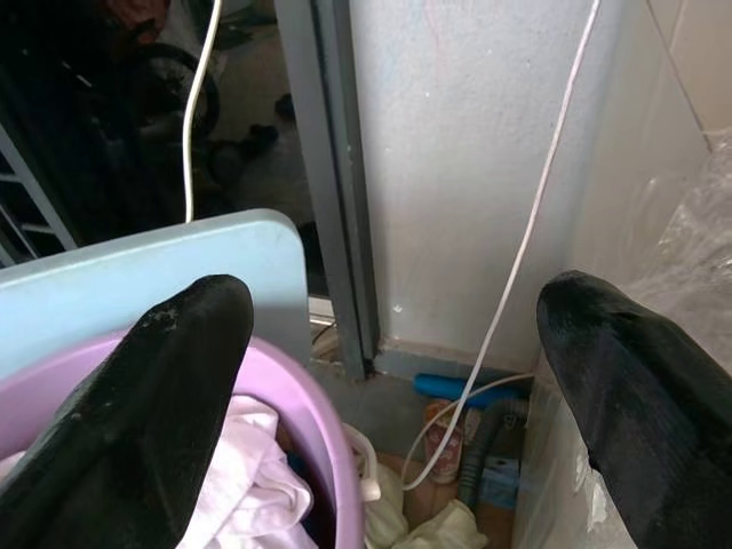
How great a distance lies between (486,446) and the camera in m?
0.88

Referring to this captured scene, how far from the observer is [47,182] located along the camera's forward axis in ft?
3.06

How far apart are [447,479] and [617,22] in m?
0.76

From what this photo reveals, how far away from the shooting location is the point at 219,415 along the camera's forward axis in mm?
86

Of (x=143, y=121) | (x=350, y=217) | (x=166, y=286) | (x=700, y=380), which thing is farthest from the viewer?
(x=143, y=121)

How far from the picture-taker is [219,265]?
0.39 metres

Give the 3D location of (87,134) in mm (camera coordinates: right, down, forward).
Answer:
(-595, -293, 970)

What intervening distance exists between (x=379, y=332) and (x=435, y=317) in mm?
138

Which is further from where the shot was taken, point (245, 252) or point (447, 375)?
point (447, 375)

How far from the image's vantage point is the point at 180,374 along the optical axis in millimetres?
68

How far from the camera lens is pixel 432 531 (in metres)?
0.80

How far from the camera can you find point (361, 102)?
68.9cm

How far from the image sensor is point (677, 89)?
0.983ft

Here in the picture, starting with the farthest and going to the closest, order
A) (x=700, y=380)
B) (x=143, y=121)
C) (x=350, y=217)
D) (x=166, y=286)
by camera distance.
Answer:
(x=143, y=121), (x=350, y=217), (x=166, y=286), (x=700, y=380)

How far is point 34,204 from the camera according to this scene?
977 millimetres

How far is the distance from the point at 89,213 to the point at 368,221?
0.67 meters

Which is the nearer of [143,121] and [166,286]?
[166,286]

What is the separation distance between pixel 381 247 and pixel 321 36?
0.38 meters

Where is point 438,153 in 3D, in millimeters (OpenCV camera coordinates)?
(102, -181, 702)

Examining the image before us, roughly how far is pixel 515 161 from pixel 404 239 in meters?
0.24

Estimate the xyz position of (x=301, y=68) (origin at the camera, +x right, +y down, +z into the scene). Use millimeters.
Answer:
(-91, -271, 611)

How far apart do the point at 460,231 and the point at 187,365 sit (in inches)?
28.94

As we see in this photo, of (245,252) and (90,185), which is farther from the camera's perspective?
(90,185)
